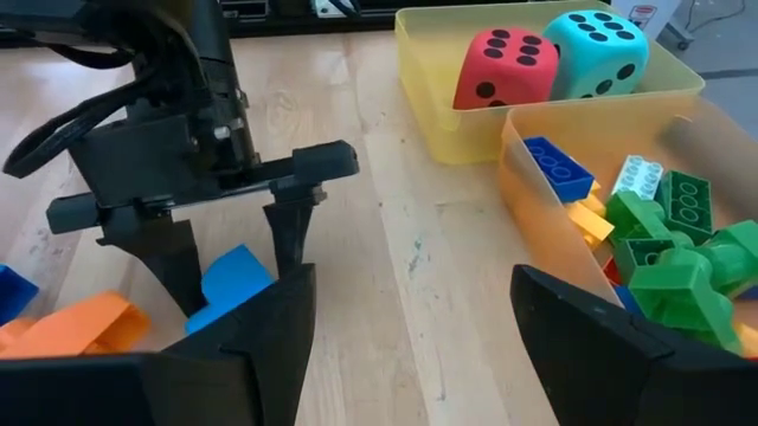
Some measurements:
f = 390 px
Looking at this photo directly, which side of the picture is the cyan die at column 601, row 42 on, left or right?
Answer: right
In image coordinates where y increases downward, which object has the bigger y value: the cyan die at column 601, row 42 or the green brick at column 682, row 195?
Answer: the green brick
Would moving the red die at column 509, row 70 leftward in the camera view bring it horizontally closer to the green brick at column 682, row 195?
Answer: no
